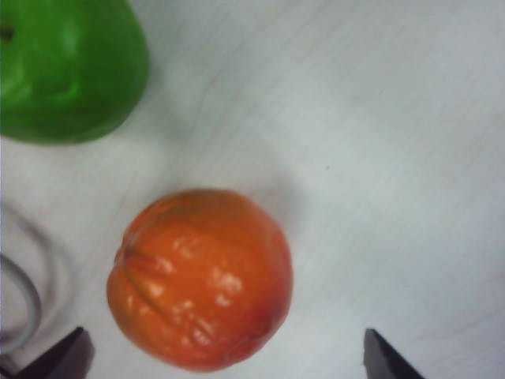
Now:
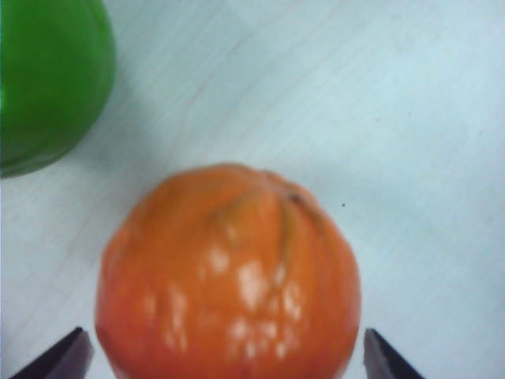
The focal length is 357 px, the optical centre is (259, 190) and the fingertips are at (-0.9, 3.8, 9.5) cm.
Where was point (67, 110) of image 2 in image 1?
[116, 96]
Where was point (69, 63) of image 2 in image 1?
[116, 66]
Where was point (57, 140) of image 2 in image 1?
[110, 116]
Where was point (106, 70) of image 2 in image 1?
[141, 69]
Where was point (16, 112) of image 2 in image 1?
[84, 98]
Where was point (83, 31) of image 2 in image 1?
[124, 43]
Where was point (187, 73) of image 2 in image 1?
[202, 69]
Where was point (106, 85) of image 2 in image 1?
[142, 79]
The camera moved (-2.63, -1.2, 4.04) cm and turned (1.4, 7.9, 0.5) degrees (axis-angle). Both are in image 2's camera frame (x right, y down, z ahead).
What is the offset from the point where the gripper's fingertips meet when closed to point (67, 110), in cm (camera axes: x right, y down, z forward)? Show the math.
Match in image 1: (116, 96)
Lens distortion: small
Without the rotation = (116, 96) rotated by (-1.4, -7.9, -0.5) degrees = (55, 101)
Disparity in x = 55 - 67 = -12 px
Pixels from centre = 55 - 259 = -204 px
Depth = (focal length · move right - pixels from centre · move ahead) / disparity = (357 · (-2.63) - (-204) · 4.04) / (-12) = (-938.91 - (-824.16)) / (-12) = -114.75 / (-12) = 9.6 cm
Right of the camera = (x - centre x) · depth / focal length = (67 - 259) · 9.6 / 357 = -5.2 cm
Down from the camera = (y - centre y) · depth / focal length = (110 - 190) · 9.6 / 357 = -2.2 cm
From the fingertips = (right, down, depth) - fingertips = (-5.2, -2.2, 9.6) - (-0.9, 3.8, 9.5) = (-4.3, -6.0, 0.1) cm
Is that point where the fingertips would close? no
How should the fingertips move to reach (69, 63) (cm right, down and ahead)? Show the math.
Match in image 1: (116, 66)
Lens distortion: small
Without the rotation = (116, 66) rotated by (-1.4, -7.9, -0.5) degrees = (56, 69)
Disparity in x = 56 - 69 = -13 px
Pixels from centre = 56 - 259 = -203 px
Depth = (focal length · move right - pixels from centre · move ahead) / disparity = (357 · (-2.63) - (-203) · 4.04) / (-13) = (-938.91 - (-820.12)) / (-13) = -118.79 / (-13) = 9.1 cm
Right of the camera = (x - centre x) · depth / focal length = (69 - 259) · 9.1 / 357 = -4.8 cm
Down from the camera = (y - centre y) · depth / focal length = (63 - 190) · 9.1 / 357 = -3.2 cm
From the fingertips = (right, down, depth) - fingertips = (-4.8, -3.2, 9.1) - (-0.9, 3.8, 9.5) = (-3.9, -7.0, -0.4) cm
Is that point where the fingertips would close? no
